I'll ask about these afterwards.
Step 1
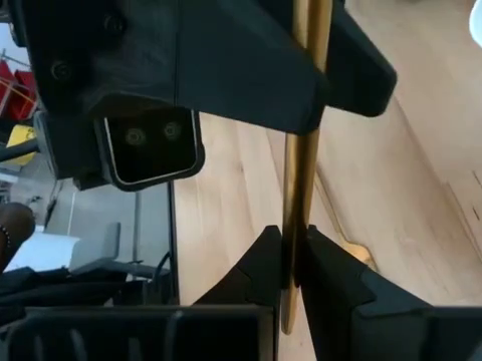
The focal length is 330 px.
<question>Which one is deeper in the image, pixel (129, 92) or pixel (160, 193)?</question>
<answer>pixel (160, 193)</answer>
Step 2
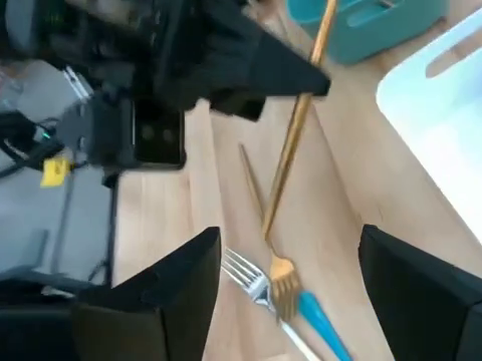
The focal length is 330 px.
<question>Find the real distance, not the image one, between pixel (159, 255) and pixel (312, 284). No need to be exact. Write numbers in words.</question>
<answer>eight inches</answer>
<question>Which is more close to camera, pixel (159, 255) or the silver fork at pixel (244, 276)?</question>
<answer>the silver fork at pixel (244, 276)</answer>
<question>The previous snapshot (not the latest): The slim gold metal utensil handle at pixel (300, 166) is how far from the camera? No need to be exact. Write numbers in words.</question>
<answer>three inches</answer>
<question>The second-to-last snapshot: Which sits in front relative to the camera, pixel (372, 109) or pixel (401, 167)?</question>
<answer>pixel (372, 109)</answer>
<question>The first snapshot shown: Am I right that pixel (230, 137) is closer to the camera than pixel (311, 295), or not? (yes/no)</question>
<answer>no</answer>
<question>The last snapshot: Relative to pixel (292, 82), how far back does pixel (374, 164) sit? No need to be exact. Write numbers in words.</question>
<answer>five inches</answer>
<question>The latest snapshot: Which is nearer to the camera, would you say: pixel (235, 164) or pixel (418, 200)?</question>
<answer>pixel (418, 200)</answer>
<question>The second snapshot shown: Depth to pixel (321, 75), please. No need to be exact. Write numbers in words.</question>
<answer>six inches</answer>
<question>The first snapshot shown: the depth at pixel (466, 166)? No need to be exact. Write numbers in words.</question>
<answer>eight inches</answer>
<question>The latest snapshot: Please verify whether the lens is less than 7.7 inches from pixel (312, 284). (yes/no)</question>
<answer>no</answer>
